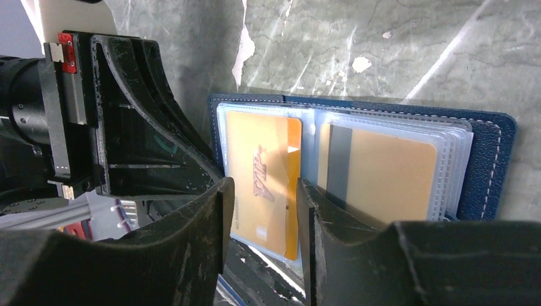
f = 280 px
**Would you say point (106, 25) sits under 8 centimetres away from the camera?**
No.

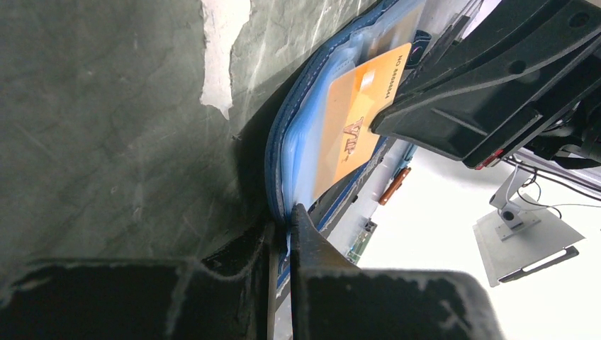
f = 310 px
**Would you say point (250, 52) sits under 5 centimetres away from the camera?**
No.

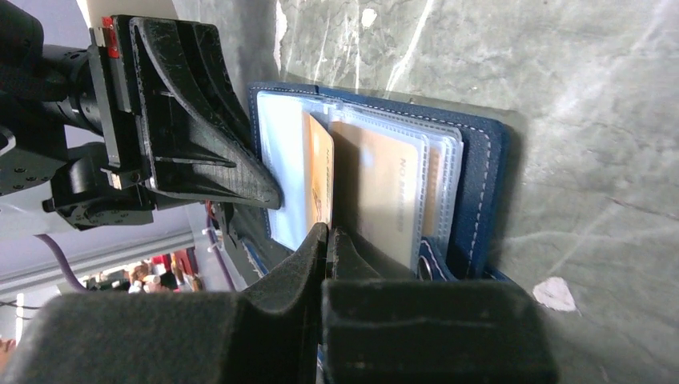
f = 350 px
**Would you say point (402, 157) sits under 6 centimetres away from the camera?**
No.

